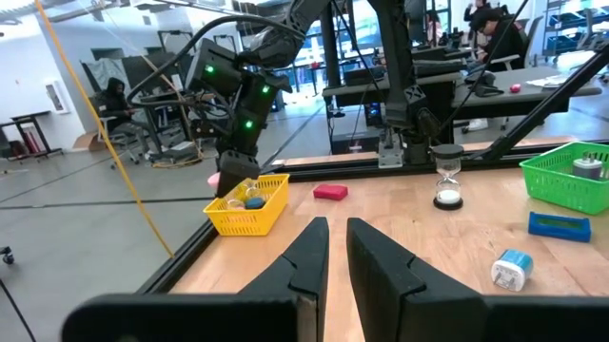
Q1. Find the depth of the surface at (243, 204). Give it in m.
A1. 0.59 metres

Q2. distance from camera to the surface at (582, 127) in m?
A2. 2.34 metres

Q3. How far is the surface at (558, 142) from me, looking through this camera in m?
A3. 0.64 metres

